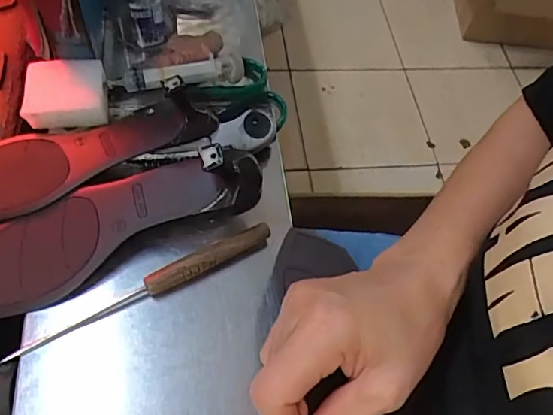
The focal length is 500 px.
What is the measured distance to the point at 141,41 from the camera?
0.48 m

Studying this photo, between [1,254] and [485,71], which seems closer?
[1,254]

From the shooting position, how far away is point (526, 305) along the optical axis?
216mm

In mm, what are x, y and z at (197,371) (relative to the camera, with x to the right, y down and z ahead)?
(-53, 110, 335)

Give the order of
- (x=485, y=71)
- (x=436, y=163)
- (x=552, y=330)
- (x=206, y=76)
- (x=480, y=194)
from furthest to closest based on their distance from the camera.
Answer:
(x=485, y=71) > (x=436, y=163) > (x=206, y=76) > (x=480, y=194) > (x=552, y=330)

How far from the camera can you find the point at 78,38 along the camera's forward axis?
0.41m

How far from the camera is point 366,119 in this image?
69.77 inches

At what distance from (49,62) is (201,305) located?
252 mm

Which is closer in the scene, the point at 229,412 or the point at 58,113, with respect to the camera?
the point at 229,412

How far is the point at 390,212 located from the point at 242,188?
2.743 ft

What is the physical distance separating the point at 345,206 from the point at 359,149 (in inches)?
16.78

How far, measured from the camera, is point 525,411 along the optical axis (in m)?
0.20

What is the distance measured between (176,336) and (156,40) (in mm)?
293

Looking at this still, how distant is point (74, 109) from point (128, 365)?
0.701ft

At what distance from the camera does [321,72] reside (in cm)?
168.8

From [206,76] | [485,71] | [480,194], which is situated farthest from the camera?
[485,71]

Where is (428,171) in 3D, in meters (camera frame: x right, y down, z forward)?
(0.458, -0.108, 1.501)

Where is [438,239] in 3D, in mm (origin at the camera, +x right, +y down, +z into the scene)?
(97, 19, 298)

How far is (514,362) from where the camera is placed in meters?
0.21

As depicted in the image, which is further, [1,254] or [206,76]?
[206,76]

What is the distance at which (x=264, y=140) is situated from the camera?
1.397 feet

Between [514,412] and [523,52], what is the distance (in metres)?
1.88

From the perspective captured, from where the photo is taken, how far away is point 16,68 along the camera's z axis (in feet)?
1.59
